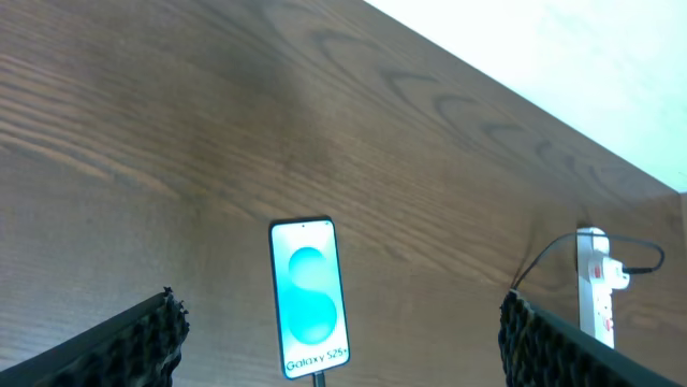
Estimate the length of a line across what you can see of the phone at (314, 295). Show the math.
Physical size ~ 7.5 cm
Endpoints: (275, 300), (342, 293)
Apparent size = sqrt((342 - 275)**2 + (300 - 293)**2) = 67 px
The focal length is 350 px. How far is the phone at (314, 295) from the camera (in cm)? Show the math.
Distance from the camera = focal length * physical size / apparent size = 350 * 7.5 / 67 = 39.2 cm
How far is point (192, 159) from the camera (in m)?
0.351
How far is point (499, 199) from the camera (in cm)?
55.3
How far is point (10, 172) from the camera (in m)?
0.283
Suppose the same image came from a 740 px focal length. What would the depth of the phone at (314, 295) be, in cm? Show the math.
Distance from the camera = focal length * physical size / apparent size = 740 * 7.5 / 67 = 82.8 cm
